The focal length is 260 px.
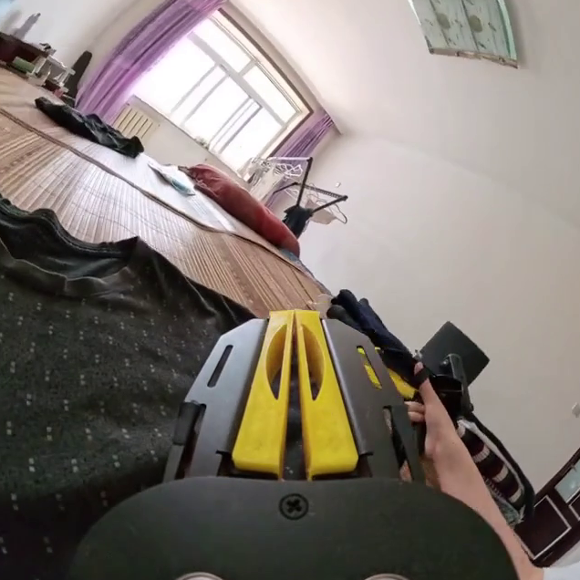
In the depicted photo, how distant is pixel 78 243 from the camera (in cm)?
20.9

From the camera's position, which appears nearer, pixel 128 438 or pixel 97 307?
pixel 128 438

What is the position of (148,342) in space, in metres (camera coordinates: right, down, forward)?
(-0.120, 0.042, 0.195)

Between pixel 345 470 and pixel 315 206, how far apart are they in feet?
9.690

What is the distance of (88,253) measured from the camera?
21.1 cm

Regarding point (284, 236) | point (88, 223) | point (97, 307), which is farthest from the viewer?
point (284, 236)

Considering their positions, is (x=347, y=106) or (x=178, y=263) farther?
(x=347, y=106)

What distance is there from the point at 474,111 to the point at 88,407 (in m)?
3.041

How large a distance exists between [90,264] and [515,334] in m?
2.676

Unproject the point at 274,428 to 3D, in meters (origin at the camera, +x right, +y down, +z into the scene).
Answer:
(-0.004, 0.040, 0.068)

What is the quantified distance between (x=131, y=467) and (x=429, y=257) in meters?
2.852

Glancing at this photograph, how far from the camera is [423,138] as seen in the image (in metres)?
2.652

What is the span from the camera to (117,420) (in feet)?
0.390

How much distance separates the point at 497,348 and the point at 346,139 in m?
3.664

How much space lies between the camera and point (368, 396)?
7.7cm

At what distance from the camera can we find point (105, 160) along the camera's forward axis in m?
0.464

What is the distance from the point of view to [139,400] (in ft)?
0.471

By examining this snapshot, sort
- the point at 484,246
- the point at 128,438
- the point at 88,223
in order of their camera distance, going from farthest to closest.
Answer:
the point at 484,246
the point at 88,223
the point at 128,438

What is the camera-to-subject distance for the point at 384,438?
6.3cm

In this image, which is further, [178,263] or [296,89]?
[296,89]

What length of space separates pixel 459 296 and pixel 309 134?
3.169m

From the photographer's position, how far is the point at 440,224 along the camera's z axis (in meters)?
2.475

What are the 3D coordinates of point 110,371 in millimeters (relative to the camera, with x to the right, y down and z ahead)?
(-122, 53, 144)
